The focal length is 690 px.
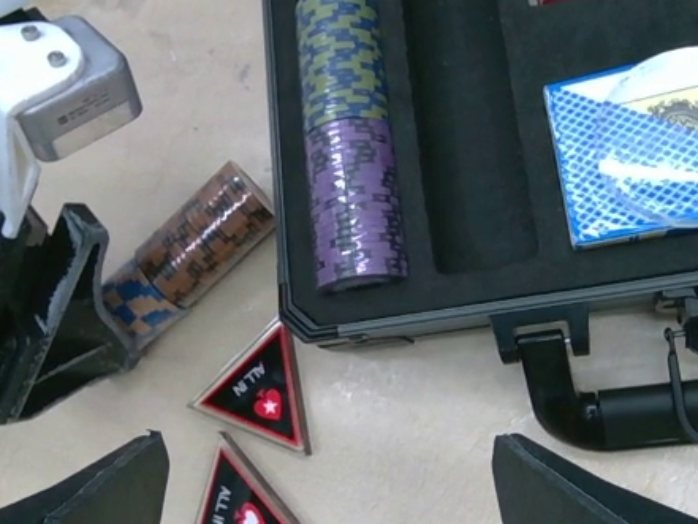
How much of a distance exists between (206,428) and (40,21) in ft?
0.683

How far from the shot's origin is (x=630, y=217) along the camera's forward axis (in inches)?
9.76

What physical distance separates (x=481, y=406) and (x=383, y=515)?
6.8cm

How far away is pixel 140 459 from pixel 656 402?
0.213 m

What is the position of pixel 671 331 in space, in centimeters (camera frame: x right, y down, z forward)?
(12.3, 2.7, 26.2)

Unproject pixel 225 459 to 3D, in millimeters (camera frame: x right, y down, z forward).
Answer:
(-61, 98, 338)

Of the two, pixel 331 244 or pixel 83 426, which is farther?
pixel 83 426

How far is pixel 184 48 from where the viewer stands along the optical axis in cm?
41.4

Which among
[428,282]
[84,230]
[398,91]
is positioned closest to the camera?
[84,230]

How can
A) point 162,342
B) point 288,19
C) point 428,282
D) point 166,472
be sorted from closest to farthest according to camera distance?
point 166,472, point 428,282, point 288,19, point 162,342

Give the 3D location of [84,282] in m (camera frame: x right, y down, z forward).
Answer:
(-0.107, 0.008, 0.276)

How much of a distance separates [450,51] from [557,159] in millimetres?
88

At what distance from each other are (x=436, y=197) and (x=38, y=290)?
6.57 inches

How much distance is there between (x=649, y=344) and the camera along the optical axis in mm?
292

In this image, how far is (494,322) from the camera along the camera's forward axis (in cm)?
26.6

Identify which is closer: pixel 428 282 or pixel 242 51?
pixel 428 282

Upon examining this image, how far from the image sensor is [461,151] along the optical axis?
30.7 centimetres

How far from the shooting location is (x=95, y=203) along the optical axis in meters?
0.411

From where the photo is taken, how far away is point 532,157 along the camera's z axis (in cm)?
27.2

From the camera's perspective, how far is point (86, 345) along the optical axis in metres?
0.311

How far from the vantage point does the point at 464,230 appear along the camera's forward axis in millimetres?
298

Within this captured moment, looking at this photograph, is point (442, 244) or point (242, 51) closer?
point (442, 244)

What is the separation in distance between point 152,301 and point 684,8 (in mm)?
265
